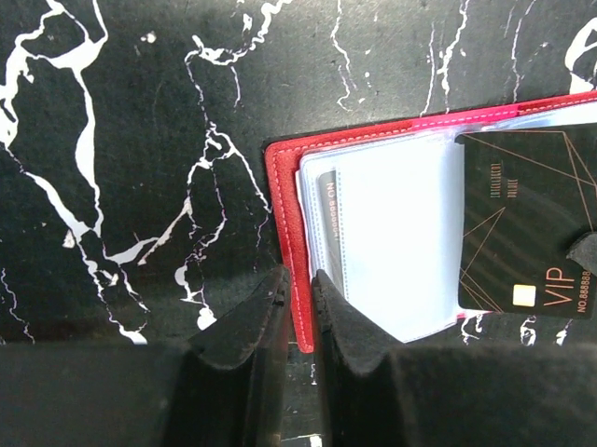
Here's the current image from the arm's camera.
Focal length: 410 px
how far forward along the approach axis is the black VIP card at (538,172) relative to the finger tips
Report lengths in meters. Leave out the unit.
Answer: 0.03
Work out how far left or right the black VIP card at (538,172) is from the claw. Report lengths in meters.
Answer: right 0.09
